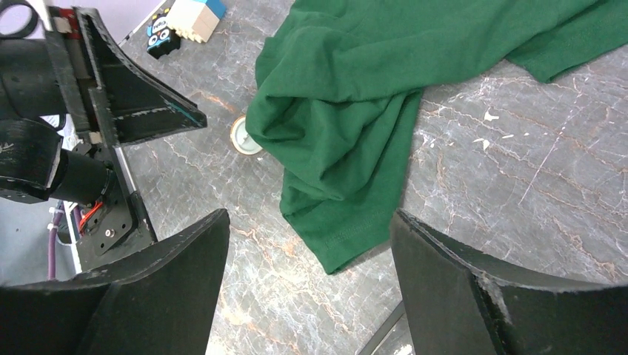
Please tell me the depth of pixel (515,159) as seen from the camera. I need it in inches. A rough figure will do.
10in

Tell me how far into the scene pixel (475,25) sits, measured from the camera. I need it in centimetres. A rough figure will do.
26cm

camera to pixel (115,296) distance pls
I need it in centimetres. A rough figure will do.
6cm

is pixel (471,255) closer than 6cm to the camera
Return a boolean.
False

